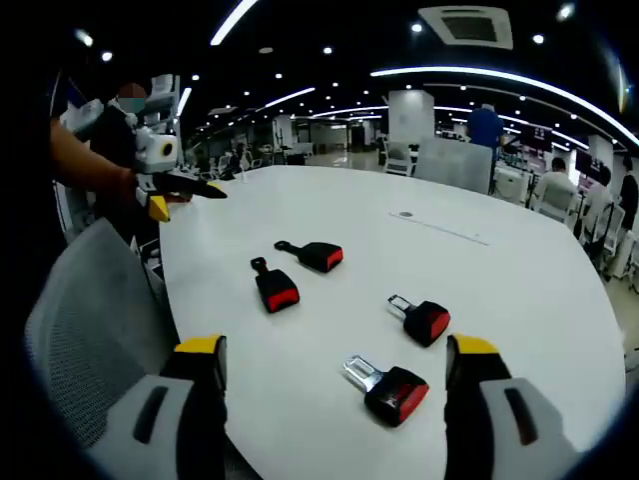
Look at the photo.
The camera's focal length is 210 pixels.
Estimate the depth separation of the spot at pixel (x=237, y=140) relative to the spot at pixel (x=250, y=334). roughly 5.42 metres
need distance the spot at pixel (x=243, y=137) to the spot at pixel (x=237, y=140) roughly 0.21 metres
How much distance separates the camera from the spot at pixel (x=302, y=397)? roughly 0.17 metres
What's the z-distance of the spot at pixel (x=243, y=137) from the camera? roughly 5.71 metres
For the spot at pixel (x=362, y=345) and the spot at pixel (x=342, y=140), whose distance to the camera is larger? the spot at pixel (x=342, y=140)
